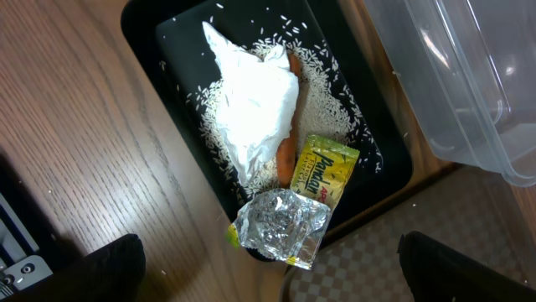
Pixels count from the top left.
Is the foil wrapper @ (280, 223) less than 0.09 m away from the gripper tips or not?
No.
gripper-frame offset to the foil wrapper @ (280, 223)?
Right 0.010 m; down 0.102 m; forward 0.131 m.
